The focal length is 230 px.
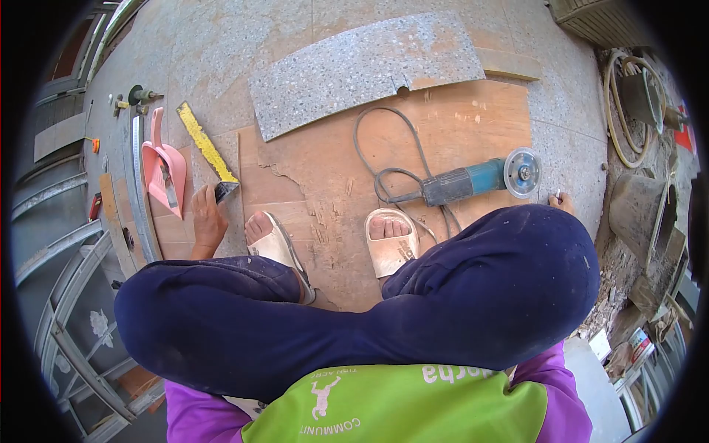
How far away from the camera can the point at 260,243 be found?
52.1 cm

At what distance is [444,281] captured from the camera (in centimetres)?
21.4

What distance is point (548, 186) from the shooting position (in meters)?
0.442

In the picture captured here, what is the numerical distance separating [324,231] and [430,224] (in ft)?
0.820

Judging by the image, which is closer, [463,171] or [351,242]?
[463,171]

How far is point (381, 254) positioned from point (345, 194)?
0.154m

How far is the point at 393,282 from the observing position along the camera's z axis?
0.443 metres

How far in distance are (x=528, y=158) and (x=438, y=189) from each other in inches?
8.35

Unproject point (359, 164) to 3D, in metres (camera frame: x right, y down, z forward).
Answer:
(-0.003, -0.140, 0.472)

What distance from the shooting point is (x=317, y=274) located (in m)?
0.574

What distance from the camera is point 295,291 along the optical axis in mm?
506

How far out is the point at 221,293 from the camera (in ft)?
0.774

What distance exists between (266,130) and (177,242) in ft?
1.689

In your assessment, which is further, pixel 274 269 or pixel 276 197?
pixel 276 197

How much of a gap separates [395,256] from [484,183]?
9.60 inches

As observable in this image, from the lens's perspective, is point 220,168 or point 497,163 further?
point 220,168

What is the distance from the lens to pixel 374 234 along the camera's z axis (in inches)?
19.52

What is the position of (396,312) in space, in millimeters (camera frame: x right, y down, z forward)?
(51, 115, 302)

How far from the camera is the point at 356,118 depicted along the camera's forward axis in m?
0.431

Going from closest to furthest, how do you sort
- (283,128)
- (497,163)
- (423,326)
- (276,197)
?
(423,326), (497,163), (283,128), (276,197)

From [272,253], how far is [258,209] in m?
0.123

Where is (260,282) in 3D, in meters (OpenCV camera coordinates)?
(-0.178, 0.093, 0.369)

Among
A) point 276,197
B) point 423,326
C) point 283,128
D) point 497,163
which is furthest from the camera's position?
point 276,197
